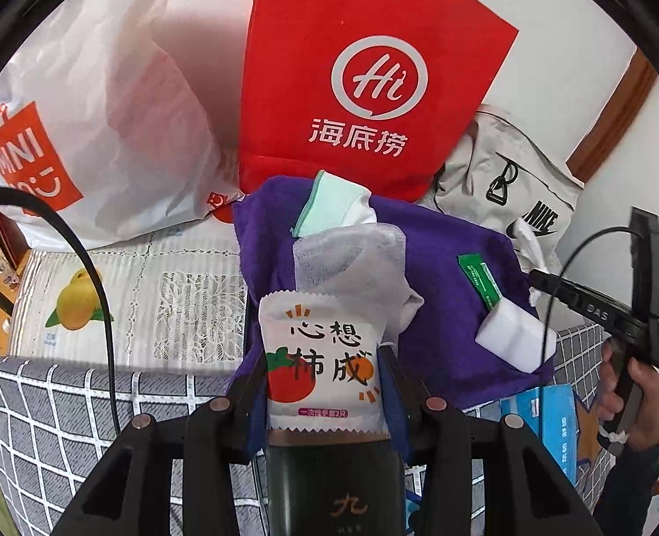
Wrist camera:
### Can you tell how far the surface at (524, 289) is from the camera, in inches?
11.2 inches

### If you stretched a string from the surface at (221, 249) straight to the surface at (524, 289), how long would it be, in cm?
36.0 centimeters

